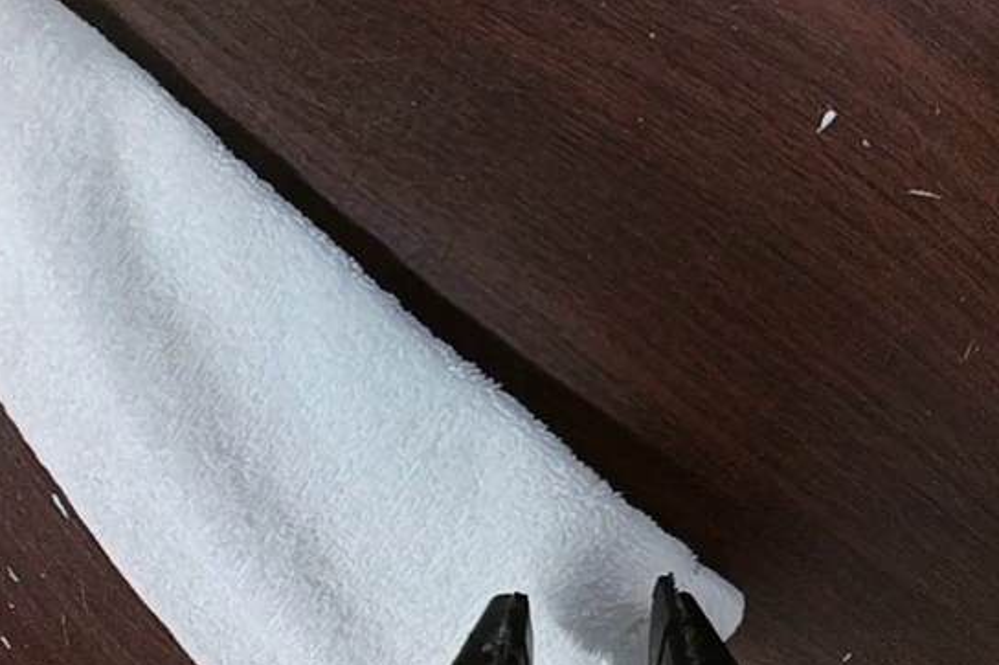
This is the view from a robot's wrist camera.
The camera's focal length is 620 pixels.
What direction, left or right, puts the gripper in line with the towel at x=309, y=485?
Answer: Left
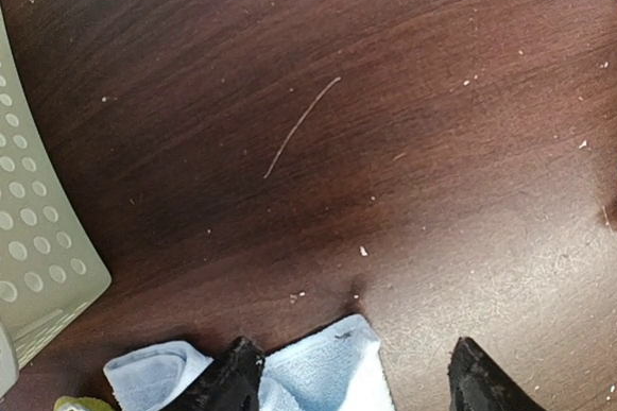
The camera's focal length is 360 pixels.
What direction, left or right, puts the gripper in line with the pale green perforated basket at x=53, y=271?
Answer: Left
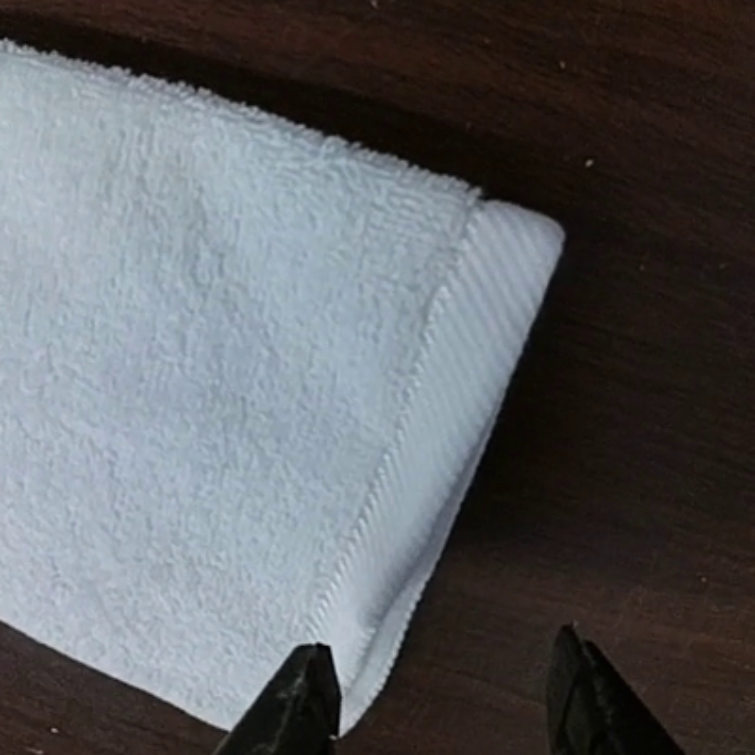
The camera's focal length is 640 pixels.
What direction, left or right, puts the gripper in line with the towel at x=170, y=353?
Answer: Left
